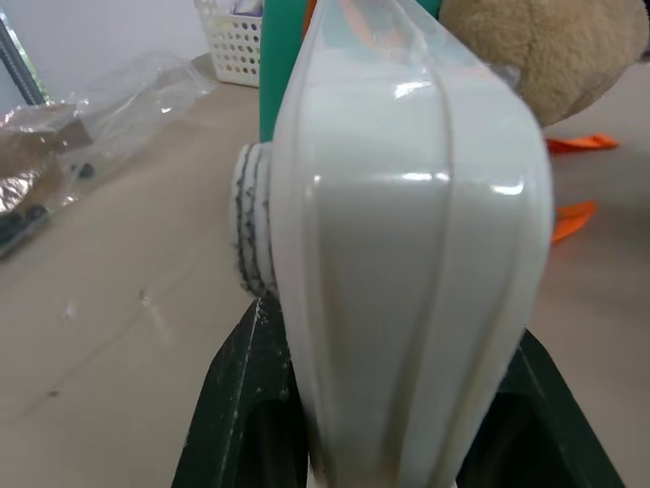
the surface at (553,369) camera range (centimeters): 6.4
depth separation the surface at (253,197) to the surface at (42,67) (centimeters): 73.3
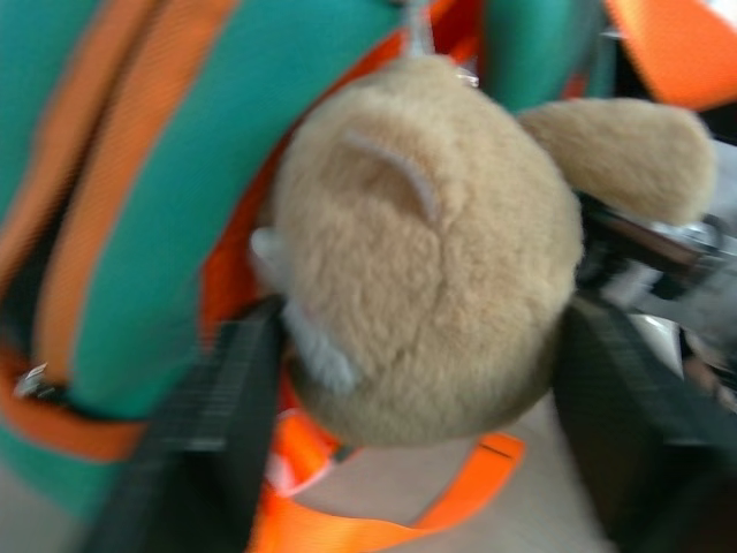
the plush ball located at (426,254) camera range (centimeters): 7.3
